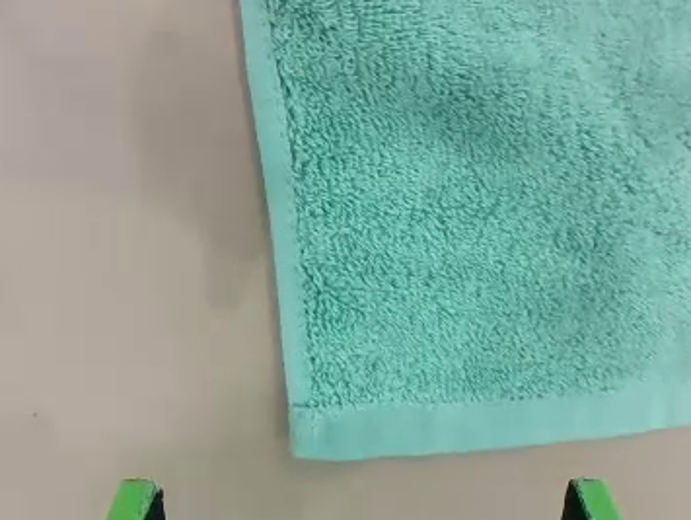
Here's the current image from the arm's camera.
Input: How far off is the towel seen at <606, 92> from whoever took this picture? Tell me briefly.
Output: The towel seen at <606, 92> is at a depth of 16.6 centimeters.
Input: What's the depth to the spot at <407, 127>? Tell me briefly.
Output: In this image, the depth of the spot at <407, 127> is roughly 16.5 centimeters.
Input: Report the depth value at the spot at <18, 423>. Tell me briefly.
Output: The spot at <18, 423> has a depth from the camera of 18.4 centimeters.
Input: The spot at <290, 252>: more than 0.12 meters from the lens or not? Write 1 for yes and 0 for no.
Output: 1
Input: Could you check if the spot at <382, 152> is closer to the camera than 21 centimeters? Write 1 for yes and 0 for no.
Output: 1
